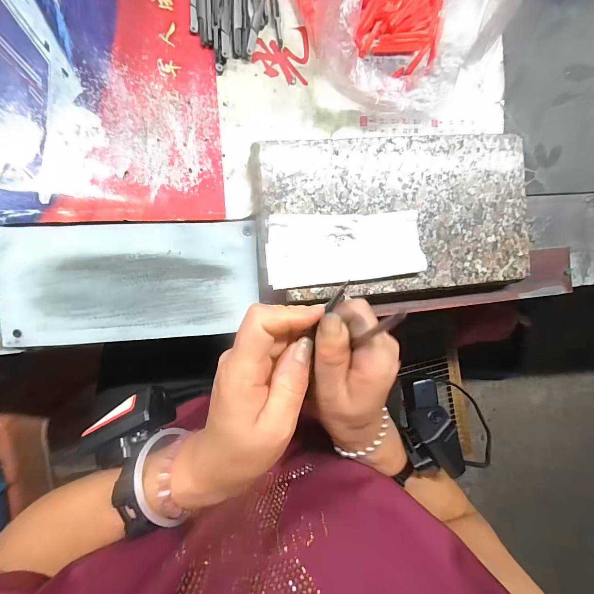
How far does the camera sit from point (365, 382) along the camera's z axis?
0.189 m

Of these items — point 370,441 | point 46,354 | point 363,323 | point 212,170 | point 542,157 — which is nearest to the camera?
point 363,323

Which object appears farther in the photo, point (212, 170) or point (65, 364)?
point (65, 364)

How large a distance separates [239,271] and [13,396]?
0.507 meters

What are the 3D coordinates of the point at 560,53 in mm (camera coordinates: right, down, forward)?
(273, -252, 313)

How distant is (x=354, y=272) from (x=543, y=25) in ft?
1.076

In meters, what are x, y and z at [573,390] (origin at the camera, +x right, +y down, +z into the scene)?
(1.158, 0.391, 1.269)

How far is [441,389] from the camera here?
702mm

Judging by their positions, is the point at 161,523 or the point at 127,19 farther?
the point at 127,19

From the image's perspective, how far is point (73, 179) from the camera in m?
0.240

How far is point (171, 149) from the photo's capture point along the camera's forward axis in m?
0.253

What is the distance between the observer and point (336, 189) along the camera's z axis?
25.3 cm

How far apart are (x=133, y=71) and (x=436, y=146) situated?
0.262m

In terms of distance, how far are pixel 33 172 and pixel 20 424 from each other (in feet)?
1.302

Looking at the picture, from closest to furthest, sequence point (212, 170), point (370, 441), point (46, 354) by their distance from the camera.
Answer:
point (370, 441), point (212, 170), point (46, 354)

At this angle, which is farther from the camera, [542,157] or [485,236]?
[542,157]

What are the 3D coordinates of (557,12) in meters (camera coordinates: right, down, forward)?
(0.263, -0.287, 0.306)

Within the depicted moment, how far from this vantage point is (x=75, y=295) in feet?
0.779

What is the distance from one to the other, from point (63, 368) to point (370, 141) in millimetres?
631

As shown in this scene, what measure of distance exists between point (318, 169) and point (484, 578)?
0.297 meters

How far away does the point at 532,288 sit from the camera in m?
0.312

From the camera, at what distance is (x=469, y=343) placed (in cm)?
92.8

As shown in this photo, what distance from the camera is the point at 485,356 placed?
1.030 meters
